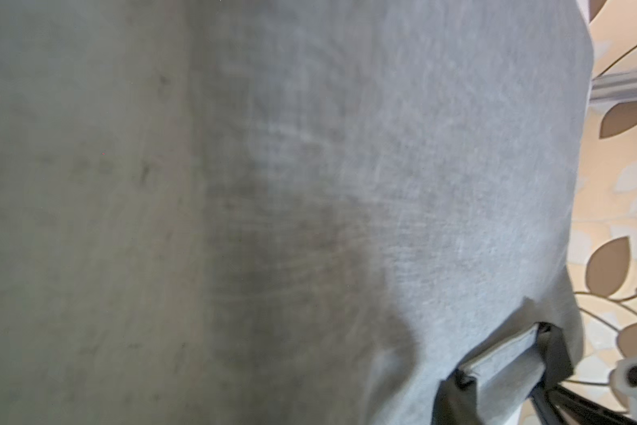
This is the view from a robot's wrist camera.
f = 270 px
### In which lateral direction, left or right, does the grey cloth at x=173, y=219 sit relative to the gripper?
Left

